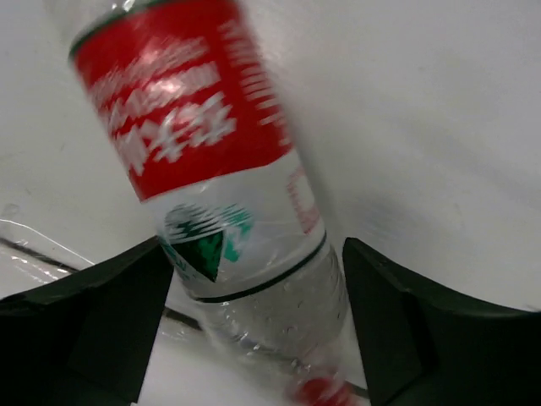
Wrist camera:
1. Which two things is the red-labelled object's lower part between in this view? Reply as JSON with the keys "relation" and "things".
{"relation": "between", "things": ["left black gripper jaw", "right black gripper jaw"]}
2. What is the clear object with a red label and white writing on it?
A plastic bottle
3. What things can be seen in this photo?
There is a clear plastic bottle with a red label, two black gripper jaws and a whitish surface behind them.
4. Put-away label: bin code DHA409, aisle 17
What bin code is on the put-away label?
The bin code is DHA409.
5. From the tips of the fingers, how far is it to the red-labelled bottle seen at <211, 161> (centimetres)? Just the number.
5.9
